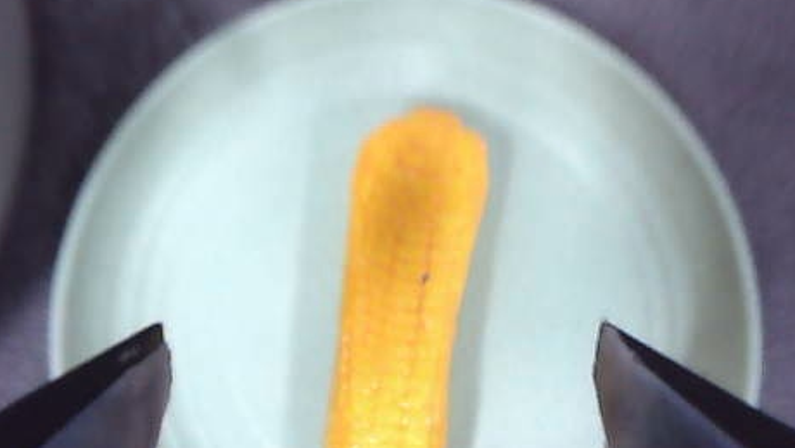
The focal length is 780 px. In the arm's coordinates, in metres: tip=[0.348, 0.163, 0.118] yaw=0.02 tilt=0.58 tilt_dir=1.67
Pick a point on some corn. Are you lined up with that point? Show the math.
Corn: pixel (422, 177)
Going straight down, the gripper lands at: (394, 349)
Gap right in the picture ≈ 0.008 m
Gap up in the picture ≈ 0.046 m
Picture right, in the arm's axes = (cos(yaw), sin(yaw)) = (cos(0.02), sin(0.02)) = (1.000, 0.020)
Picture up, in the arm's axes = (-sin(yaw), cos(yaw)) = (-0.020, 1.000)
Move = gap right × picture right + gap up × picture up = 0.008 × (1.000, 0.020) + 0.046 × (-0.020, 1.000) = (0.007, 0.046) m
New position = tip + move = (0.348, 0.163) + (0.007, 0.046) = (0.355, 0.209) m
Length of the move = √(0.007² + 0.046²) = 0.047 m
Lined up (within 0.02 m)? 0.047 ≥ 0.02, so no
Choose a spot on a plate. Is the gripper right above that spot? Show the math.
Plate: pixel (206, 229)
Going straight down, the gripper lands at: (394, 349)
Gap right in the picture ≈ -0.062 m
Gap up in the picture ≈ 0.037 m
Picture right, in the arm's axes = (cos(yaw), sin(yaw)) = (cos(0.02), sin(0.02)) = (1.000, 0.020)
Picture up, in the arm's axes = (-sin(yaw), cos(yaw)) = (-0.020, 1.000)
Move = gap right × picture right + gap up × picture up = -0.062 × (1.000, 0.020) + 0.037 × (-0.020, 1.000) = (-0.063, 0.036) m
New position = tip + move = (0.348, 0.163) + (-0.063, 0.036) = (0.285, 0.199) m
Length of the move = √((-0.063)² + 0.036²) = 0.073 m
Lined up (within 0.02 m)? 0.073 ≥ 0.02, so no
